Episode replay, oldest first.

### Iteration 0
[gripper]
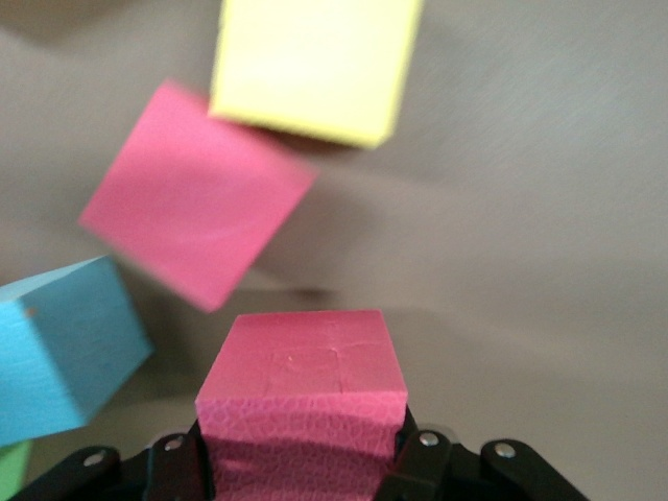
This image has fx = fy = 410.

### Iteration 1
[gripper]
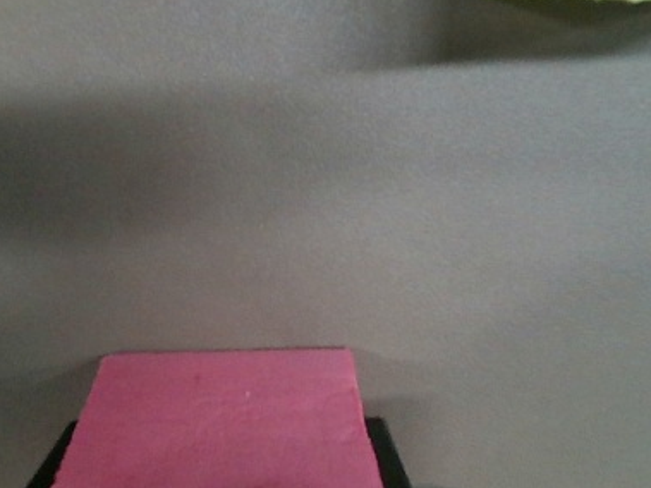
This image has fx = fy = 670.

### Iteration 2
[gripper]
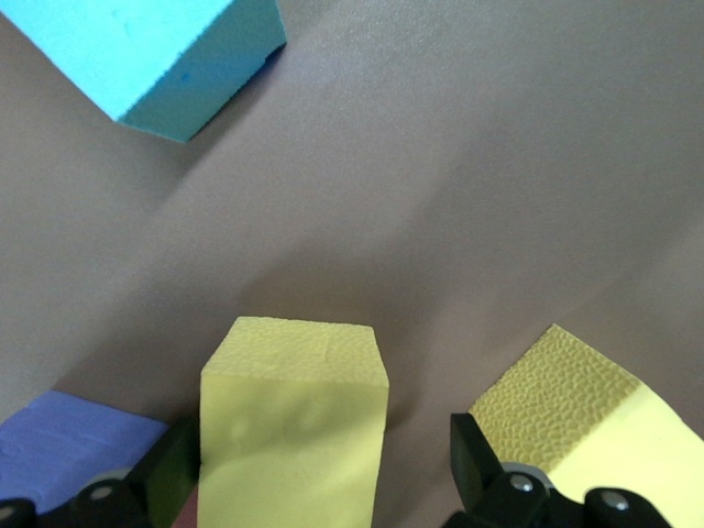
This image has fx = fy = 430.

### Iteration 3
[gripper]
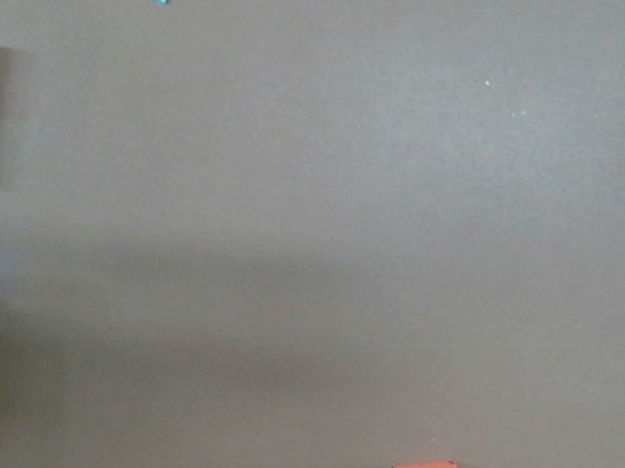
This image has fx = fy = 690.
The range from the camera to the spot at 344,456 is 64cm.
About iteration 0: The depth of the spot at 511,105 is 19cm.
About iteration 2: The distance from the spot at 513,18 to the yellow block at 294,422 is 17cm.
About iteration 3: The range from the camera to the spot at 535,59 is 59cm.
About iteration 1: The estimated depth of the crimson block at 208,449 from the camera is 13cm.
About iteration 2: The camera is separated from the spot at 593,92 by 18cm.
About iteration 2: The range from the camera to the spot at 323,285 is 19cm.
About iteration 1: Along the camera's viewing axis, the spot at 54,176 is 14cm out.
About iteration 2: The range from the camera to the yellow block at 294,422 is 13cm.
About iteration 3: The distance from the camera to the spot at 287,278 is 63cm.
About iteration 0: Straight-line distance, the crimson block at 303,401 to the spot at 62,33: 20cm.
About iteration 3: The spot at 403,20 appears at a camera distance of 60cm.
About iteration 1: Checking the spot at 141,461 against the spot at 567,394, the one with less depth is the spot at 141,461.
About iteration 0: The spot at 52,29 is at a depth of 18cm.
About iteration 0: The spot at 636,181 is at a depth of 20cm.
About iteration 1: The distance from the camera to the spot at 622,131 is 15cm.
